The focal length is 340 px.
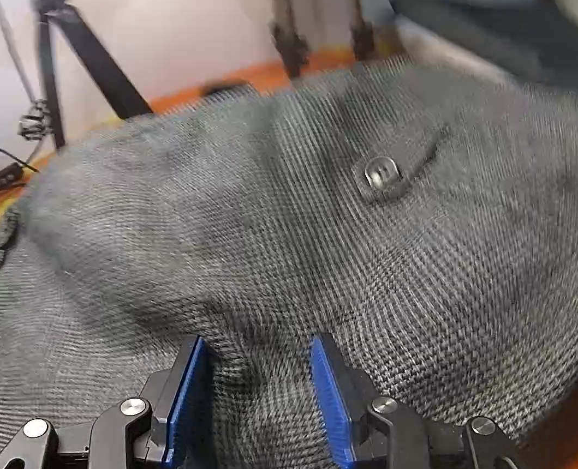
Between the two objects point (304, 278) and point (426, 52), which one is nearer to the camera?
point (304, 278)

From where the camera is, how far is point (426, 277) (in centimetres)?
12.8

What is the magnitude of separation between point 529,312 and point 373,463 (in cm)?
9.4

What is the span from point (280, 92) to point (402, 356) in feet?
0.530

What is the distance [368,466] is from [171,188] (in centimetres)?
14.4

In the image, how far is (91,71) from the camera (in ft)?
0.683

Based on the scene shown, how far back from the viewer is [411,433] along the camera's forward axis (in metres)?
0.064

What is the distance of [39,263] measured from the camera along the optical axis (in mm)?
164

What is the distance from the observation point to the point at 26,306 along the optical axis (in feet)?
0.483

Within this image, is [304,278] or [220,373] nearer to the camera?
[220,373]

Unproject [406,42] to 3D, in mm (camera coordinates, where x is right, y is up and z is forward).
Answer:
(136, 217, 319)

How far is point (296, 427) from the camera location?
10.1cm

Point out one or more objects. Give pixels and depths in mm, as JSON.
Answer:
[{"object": "grey knit pants", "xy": [321, 244], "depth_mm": 144}]

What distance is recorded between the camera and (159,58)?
0.318 meters

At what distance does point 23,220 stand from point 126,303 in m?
0.136

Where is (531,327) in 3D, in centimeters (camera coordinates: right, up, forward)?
(9.8, -3.5, 10.5)

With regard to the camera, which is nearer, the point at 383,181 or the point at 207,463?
the point at 207,463

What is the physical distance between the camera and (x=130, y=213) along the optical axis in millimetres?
148
